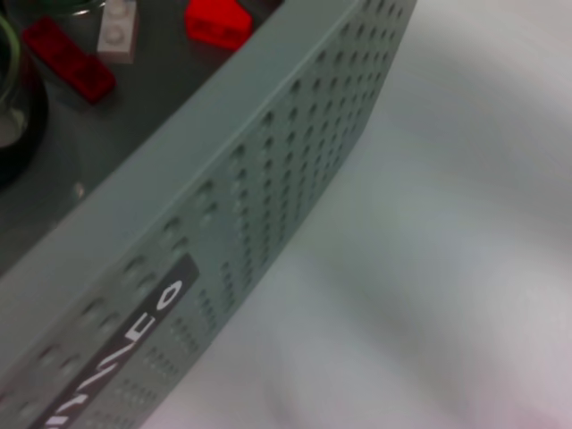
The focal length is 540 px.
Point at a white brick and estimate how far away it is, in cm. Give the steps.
Location: (118, 26)
Opposite edges: (100, 29), (136, 33)
Size in the image = √((136 − 100)² + (33 − 29)²) = 36 px
Real size ≈ 1.8 cm
Distance from the camera = focal length × real size / size in the image = 540 × 1.8 / 36 = 27.0 cm
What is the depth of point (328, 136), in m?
0.180
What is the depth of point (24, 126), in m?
0.237
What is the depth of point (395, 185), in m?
0.255
